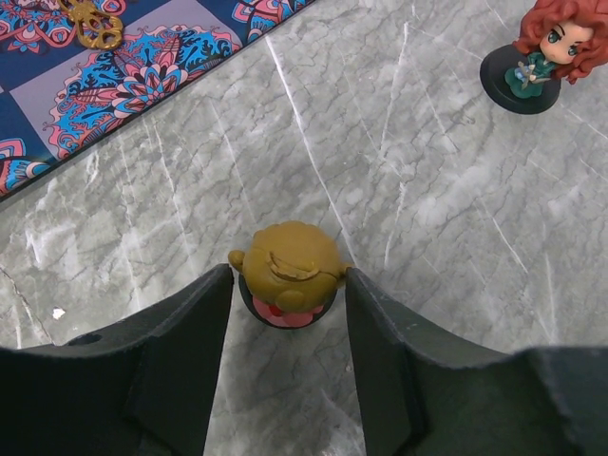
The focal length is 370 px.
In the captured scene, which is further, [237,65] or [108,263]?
[237,65]

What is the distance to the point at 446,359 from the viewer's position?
0.204 feet

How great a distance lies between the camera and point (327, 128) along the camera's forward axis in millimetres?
202

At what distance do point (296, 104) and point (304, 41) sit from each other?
43 mm

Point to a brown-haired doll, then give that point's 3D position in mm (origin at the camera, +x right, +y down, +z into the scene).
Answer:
(286, 271), at (-5, 14, 126)

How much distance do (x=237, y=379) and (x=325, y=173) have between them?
10.8 cm

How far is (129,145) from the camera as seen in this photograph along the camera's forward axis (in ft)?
0.637

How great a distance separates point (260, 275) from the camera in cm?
13.0

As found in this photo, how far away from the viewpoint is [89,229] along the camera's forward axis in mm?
181

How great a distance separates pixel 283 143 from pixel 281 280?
0.094 m

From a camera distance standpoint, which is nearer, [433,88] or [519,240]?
[519,240]

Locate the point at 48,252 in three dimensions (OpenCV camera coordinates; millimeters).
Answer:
(-122, 11, 177)

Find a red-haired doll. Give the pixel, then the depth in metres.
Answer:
(541, 53), 0.186 metres

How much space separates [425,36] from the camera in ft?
0.727

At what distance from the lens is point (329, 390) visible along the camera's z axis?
0.542 feet

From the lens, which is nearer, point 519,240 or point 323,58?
point 519,240

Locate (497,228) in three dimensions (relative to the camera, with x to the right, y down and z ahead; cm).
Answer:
(10.0, -0.1, 18.9)

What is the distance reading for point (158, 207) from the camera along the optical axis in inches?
7.30

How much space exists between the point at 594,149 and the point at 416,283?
0.429 ft
